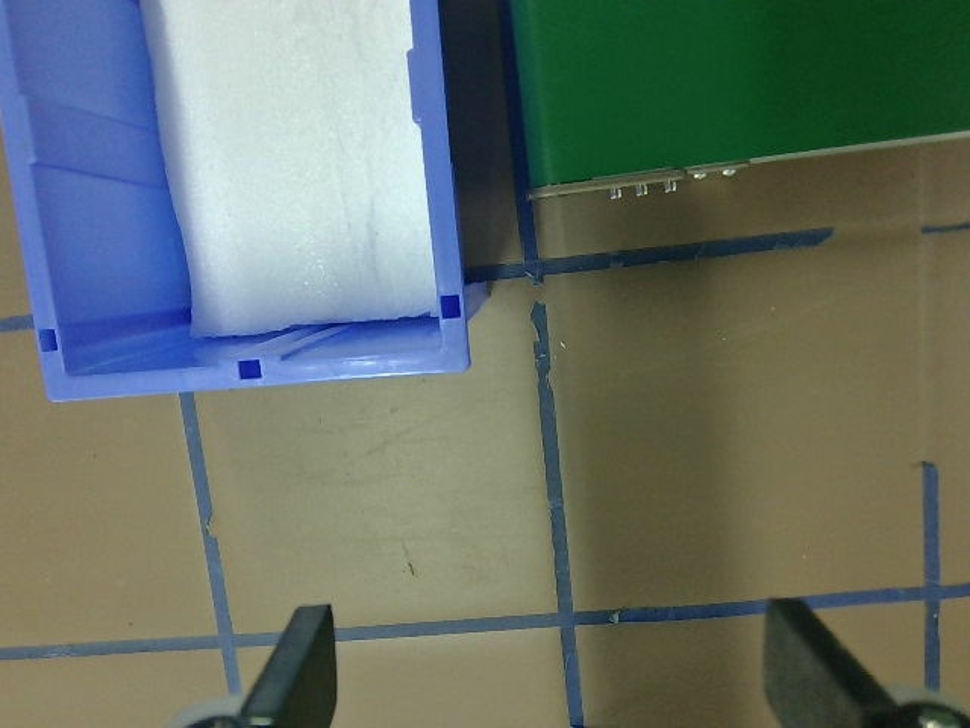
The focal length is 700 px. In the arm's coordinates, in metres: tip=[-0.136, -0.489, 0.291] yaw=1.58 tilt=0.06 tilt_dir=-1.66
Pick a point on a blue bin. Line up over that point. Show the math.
Blue bin: pixel (99, 228)
Spot straight below the gripper: (537, 405)
Offset right in the picture ≈ -0.222 m
Offset up in the picture ≈ 0.111 m
Picture right, in the arm's axes = (cos(yaw), sin(yaw)) = (cos(1.58), sin(1.58)) = (-0.009, 1.000)
Picture up, in the arm's axes = (-sin(yaw), cos(yaw)) = (-1.000, -0.009)
Move = offset right × picture right + offset up × picture up = -0.222 × (-0.009, 1.000) + 0.111 × (-1.000, -0.009) = (-0.109, -0.223) m
Goal = tip + move = (-0.136, -0.489) + (-0.109, -0.223) = (-0.245, -0.712) m
Length of the move = √((-0.109)² + (-0.223)²) = 0.248 m
Already lined up (within 0.02 m)? 0.248 ≥ 0.02, so no
